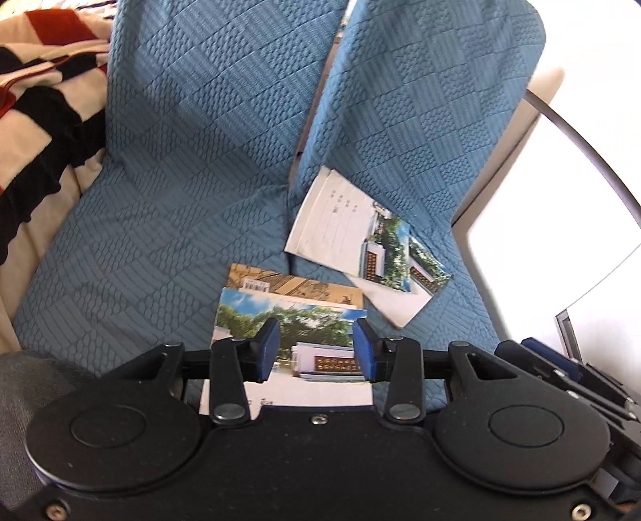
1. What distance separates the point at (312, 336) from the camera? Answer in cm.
The camera is 32.6 cm from the point at (312, 336).
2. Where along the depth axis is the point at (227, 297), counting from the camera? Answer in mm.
It's roughly 323 mm from the lens.
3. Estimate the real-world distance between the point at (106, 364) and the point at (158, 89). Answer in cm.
About 41.5 cm.
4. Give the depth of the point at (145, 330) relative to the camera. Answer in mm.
Roughly 296 mm from the viewpoint.
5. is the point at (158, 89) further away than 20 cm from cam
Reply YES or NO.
YES
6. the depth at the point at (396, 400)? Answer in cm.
Maybe 6.2 cm.
